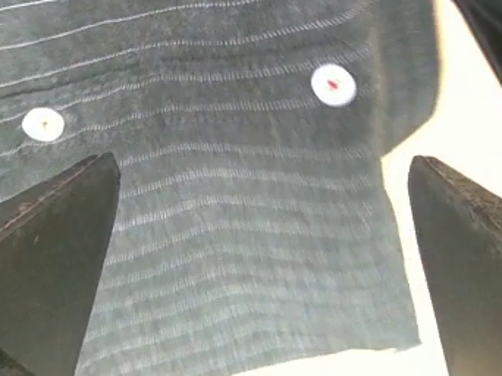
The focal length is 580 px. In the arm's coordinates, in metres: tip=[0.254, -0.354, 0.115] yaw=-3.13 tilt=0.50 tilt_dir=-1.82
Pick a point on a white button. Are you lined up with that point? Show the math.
White button: at (335, 84)
Going straight down, the gripper lands at: (247, 97)
Offset right in the image ≈ 0.029 m
Offset up in the image ≈ 0.004 m
Image right, in the arm's axes = (cos(yaw), sin(yaw)) = (cos(-3.13), sin(-3.13)) = (-1.000, -0.012)
Image up, in the arm's axes = (-sin(yaw), cos(yaw)) = (0.012, -1.000)
Move = offset right × image right + offset up × image up = 0.029 × (-1.000, -0.012) + 0.004 × (0.012, -1.000) = (-0.029, -0.004) m
Target = tip + move = (0.254, -0.354) + (-0.029, -0.004) = (0.225, -0.358) m
Distance to move = √((-0.029)² + (-0.004)²) = 0.029 m
Lined up (within 0.02 m)? 0.029 ≥ 0.02, so no
